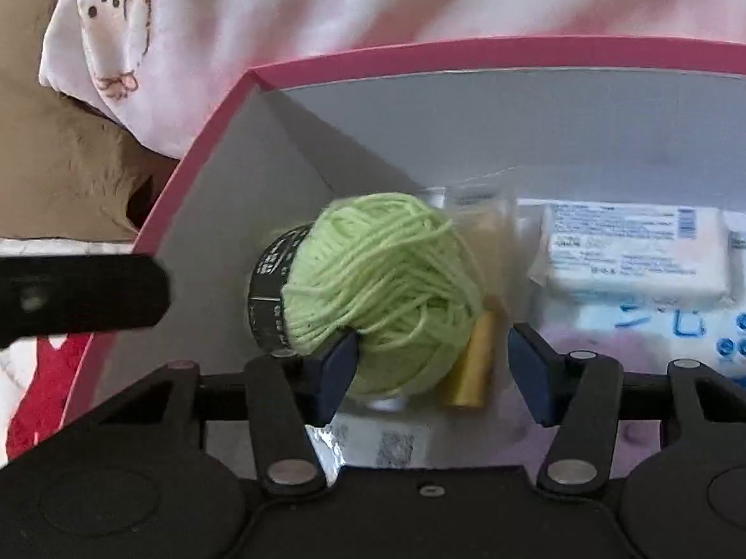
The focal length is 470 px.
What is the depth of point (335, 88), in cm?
22.2
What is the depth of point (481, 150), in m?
0.234
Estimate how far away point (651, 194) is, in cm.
22.3
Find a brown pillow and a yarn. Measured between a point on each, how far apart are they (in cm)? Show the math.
Brown pillow: pixel (36, 163), depth: about 32.5 cm
Yarn: pixel (386, 266), depth: about 14.8 cm
Difference in the image plane: about 36.1 cm
Depth difference = 32.5 - 14.8 = 17.7 cm
Total distance = sqrt(difference in the image plane^2 + depth difference^2) = sqrt(36.1^2 + 17.7^2) = 40.2 cm
